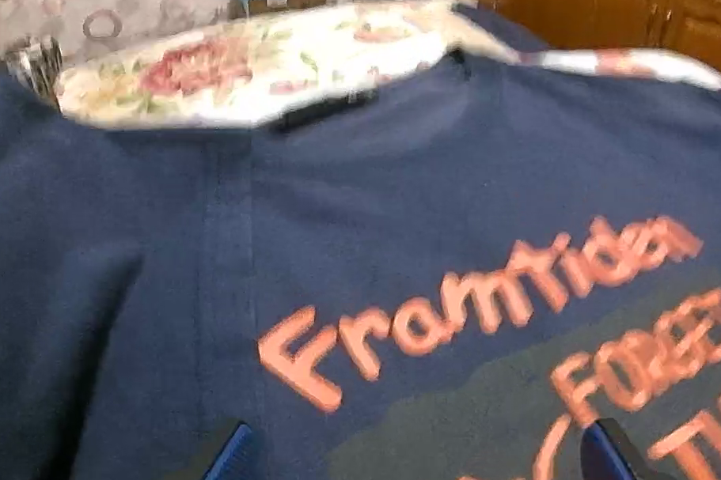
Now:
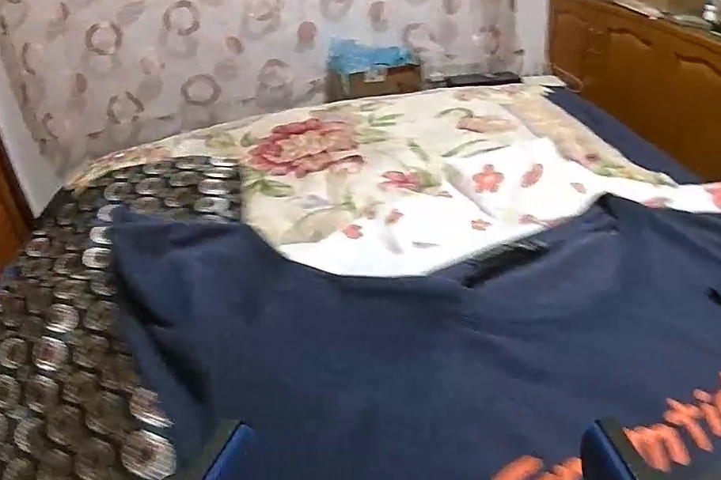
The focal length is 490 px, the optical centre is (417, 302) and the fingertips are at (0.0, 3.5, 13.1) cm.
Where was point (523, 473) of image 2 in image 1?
[299, 329]
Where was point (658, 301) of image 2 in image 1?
[512, 147]
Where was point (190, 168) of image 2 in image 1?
[8, 55]
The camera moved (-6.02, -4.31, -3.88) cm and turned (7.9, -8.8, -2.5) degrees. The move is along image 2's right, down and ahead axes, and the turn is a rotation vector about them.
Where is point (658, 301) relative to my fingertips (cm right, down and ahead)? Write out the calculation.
Same point in image 1: (512, 147)
Lens distortion: too large to triangulate
Estimated depth ~ 26.9 cm
Right of the camera ~ 14.4 cm
Down from the camera ~ -0.1 cm
From the fingertips = (right, down, depth) - fingertips = (14.4, -0.1, 26.9) - (0.0, 3.5, 13.1) = (14.4, -3.6, 13.8) cm
Between the fingers? no
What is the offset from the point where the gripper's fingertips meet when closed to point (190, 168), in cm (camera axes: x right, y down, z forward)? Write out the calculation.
Same point in image 1: (8, 55)
Lens distortion: too large to triangulate
Estimated depth ~ 27.2 cm
Right of the camera ~ -14.1 cm
Down from the camera ~ -8.3 cm
From the fingertips = (right, down, depth) - fingertips = (-14.1, -8.3, 27.2) - (0.0, 3.5, 13.1) = (-14.1, -11.8, 14.1) cm
Between the fingers? no
